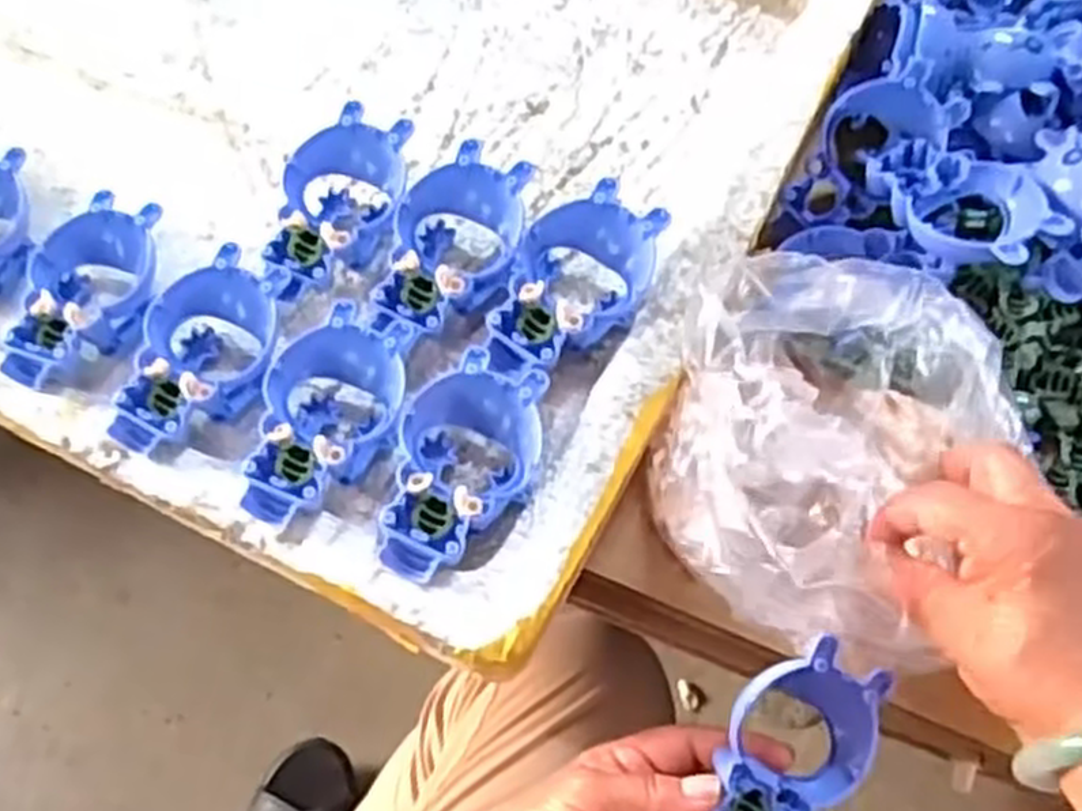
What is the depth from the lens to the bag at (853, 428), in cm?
44.6
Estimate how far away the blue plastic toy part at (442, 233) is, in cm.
49.6
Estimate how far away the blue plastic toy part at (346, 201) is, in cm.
51.2
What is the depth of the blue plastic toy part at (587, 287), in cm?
48.6
